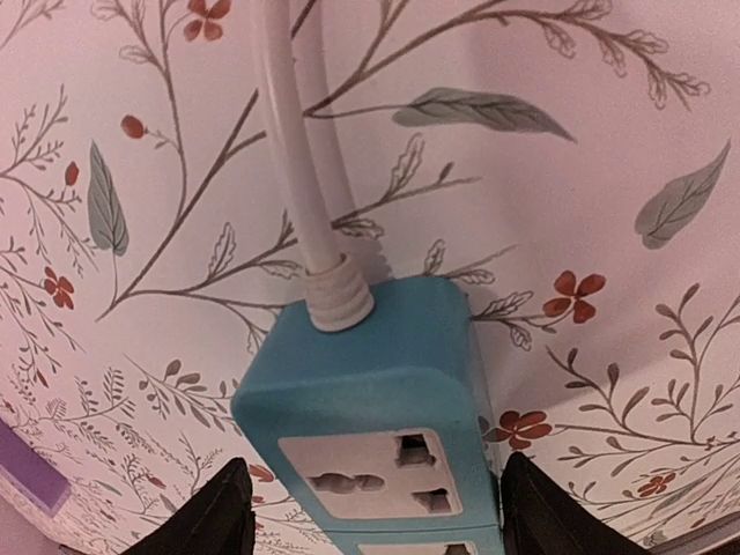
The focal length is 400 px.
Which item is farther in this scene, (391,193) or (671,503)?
(671,503)

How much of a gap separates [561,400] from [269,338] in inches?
3.11

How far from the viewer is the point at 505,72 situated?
0.212 feet

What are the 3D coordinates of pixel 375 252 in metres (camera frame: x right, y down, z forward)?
(0.001, -0.005, 0.086)

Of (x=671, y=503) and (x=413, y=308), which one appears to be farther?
(x=671, y=503)

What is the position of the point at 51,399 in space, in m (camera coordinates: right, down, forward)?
(-0.172, 0.066, 0.156)

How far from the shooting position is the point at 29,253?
0.109 meters

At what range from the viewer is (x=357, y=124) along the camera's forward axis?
0.074m

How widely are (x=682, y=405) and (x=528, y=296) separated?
0.235 ft

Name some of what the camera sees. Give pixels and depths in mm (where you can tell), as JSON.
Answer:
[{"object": "white cord", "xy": [295, 175]}, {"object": "teal power strip", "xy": [376, 427], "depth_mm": 68}]

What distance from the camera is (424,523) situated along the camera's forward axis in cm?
8.2

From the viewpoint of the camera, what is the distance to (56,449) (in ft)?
0.626

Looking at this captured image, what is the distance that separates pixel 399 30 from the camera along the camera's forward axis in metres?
0.064

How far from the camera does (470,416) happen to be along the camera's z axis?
64mm

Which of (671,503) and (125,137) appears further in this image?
(671,503)

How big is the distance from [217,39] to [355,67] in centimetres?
3.1

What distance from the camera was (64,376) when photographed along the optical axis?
5.51 inches

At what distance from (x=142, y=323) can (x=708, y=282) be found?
0.162m
